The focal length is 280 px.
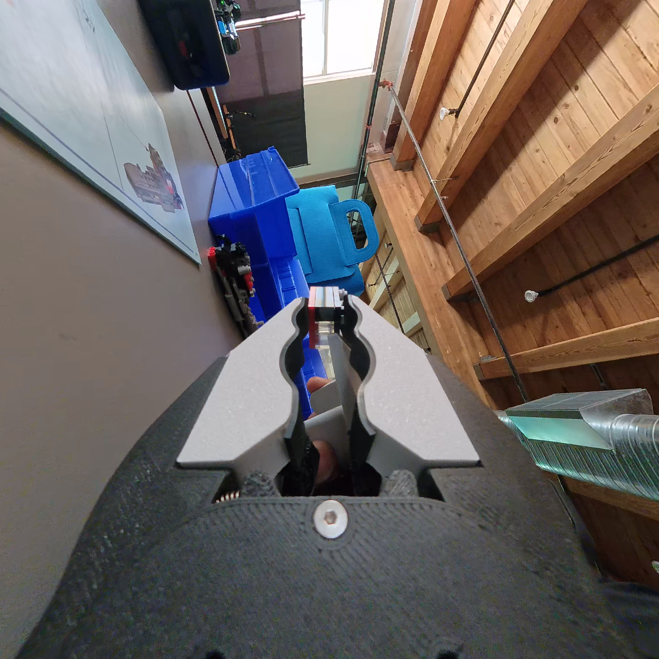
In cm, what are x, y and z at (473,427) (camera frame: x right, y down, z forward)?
(3.7, 2.5, 7.1)

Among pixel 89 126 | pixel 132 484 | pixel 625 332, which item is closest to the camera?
pixel 132 484

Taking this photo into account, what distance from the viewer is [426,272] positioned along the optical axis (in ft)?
14.063

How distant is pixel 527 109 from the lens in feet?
8.556

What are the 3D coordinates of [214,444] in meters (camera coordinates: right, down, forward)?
(-0.028, 0.028, 0.067)

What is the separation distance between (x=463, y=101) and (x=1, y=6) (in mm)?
4426

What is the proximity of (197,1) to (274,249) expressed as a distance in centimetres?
38.0

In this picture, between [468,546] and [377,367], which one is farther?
[377,367]

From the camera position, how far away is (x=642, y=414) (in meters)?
1.713

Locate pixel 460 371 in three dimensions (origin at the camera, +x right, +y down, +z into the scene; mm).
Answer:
(1814, 581, 3880)

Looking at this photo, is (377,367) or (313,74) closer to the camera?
(377,367)

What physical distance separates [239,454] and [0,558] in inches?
1.75

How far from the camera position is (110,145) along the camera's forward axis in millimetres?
127

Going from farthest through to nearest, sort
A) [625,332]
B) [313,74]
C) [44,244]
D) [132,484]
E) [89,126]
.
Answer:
[313,74], [625,332], [89,126], [44,244], [132,484]

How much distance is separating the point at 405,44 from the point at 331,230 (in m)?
4.538

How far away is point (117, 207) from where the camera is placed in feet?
0.406

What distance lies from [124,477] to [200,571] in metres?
0.030

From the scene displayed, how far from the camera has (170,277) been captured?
0.531 ft

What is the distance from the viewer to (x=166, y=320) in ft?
0.471

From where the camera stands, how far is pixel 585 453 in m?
1.829

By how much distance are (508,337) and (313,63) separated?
426.1 cm

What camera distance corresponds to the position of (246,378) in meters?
0.086

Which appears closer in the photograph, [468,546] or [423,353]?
[468,546]
